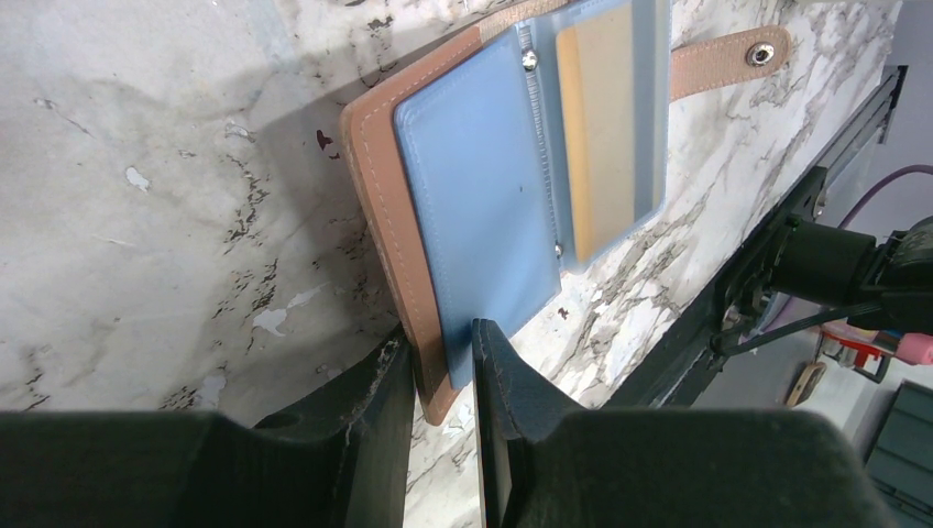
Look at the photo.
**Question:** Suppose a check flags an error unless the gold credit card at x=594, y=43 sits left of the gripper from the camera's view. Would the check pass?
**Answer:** No

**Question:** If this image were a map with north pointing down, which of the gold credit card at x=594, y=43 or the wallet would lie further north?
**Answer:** The wallet

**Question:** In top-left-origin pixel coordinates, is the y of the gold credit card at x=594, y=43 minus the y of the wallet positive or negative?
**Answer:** Negative

